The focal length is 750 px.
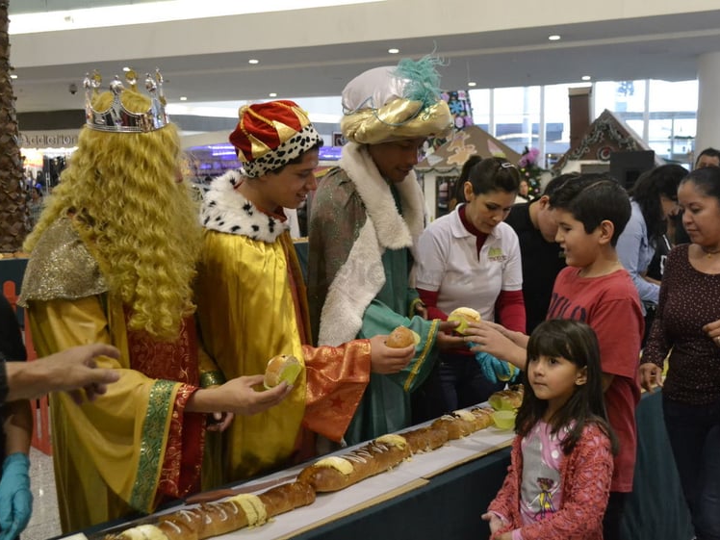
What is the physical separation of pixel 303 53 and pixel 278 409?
26.3 ft

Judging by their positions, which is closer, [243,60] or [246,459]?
[246,459]

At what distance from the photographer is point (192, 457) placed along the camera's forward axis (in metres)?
1.83

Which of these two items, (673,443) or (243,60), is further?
(243,60)

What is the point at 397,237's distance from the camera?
2.30 metres

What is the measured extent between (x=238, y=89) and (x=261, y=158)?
35.6 ft

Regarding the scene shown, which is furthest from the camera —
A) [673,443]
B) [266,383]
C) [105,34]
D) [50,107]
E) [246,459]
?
[50,107]

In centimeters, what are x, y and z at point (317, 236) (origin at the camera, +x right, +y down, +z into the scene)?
(-13, -10, 230)

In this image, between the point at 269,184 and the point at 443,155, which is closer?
the point at 269,184

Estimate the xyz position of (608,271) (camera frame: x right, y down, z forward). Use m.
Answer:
(0.71, 0.01, 2.12)

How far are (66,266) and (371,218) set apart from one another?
3.01ft

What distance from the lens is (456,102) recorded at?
43.0 feet

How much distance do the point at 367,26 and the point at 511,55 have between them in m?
2.00

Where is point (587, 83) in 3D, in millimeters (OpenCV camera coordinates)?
(3884, -3186, 12699)

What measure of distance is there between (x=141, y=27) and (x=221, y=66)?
1.22 m

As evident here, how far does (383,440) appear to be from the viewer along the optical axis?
7.08 ft

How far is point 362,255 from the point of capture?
7.29ft

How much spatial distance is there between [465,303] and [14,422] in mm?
1666

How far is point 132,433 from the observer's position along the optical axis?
1700 millimetres

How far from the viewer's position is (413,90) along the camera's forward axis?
7.36ft

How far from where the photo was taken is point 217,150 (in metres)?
15.3

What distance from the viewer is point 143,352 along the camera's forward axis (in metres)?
1.84

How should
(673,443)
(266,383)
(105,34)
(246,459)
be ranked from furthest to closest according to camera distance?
(105,34) > (673,443) > (246,459) > (266,383)
